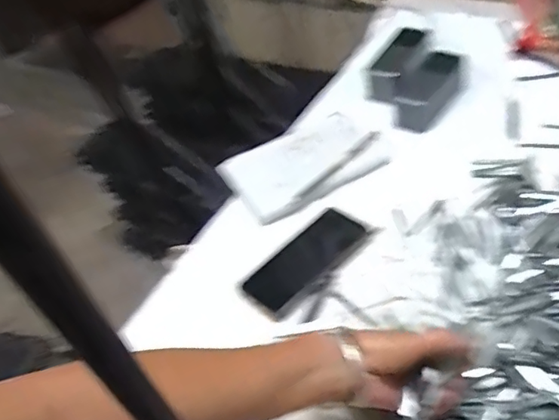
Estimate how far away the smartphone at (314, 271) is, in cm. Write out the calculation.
Edges: (263, 311), (364, 224)
True span parallel to the image plane ≈ 15.4 cm
Span in pixels = √((364 - 263)² + (311 - 224)²) = 133 px
Focal length ≈ 540 px
Distance from the camera = focal length · true span / span in pixels = 540 · 15.4 / 133 = 62.5 cm
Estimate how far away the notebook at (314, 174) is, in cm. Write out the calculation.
Edges: (241, 200), (379, 131)
True span parallel to the image plane ≈ 20.4 cm
Span in pixels = √((379 - 241)² + (200 - 131)²) = 154 px
Distance from the camera = focal length · true span / span in pixels = 540 · 20.4 / 154 = 71.5 cm
